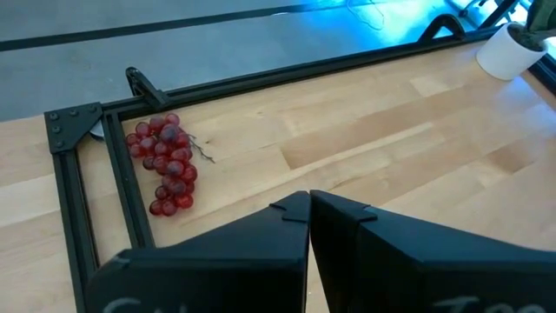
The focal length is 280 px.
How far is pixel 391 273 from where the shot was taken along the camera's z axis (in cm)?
4.3

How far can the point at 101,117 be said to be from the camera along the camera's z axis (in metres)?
0.34

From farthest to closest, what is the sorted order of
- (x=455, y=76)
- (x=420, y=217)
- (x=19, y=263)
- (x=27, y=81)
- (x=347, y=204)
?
(x=27, y=81) > (x=455, y=76) > (x=420, y=217) > (x=19, y=263) > (x=347, y=204)

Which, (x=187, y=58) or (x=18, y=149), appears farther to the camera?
(x=187, y=58)

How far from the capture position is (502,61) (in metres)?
0.57

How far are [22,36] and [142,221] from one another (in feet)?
5.96

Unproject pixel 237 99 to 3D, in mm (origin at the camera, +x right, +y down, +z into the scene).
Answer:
(-65, -91, 426)

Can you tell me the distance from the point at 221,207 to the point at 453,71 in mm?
534

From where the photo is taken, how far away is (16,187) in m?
0.30

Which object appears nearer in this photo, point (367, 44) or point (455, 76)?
point (455, 76)

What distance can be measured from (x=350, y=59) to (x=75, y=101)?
4.584 ft

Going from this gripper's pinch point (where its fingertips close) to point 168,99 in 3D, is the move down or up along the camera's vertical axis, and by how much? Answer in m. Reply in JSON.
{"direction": "up", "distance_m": 0.099}

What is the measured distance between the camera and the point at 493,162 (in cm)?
47.0

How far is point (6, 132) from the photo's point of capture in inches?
12.54

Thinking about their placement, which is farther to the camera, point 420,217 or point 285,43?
point 285,43

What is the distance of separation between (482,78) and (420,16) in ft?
7.10

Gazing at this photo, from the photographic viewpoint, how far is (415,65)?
552mm

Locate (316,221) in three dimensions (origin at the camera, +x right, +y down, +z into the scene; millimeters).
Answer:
(12, 20, 90)

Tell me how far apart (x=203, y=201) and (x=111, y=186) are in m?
0.11

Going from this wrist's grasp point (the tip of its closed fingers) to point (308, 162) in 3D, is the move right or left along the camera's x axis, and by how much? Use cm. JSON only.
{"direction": "right", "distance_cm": 3.0}

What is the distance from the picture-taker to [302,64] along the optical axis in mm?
468

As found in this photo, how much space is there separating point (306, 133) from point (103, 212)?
278mm

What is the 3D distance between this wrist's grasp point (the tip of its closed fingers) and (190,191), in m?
0.25

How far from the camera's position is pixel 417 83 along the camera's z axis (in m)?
0.53

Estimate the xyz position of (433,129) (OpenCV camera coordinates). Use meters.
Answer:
(0.263, -0.051, 0.479)

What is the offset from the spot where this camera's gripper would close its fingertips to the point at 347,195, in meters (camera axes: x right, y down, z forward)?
(0.081, 0.030, 0.276)

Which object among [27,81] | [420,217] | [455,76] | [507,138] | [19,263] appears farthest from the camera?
[27,81]
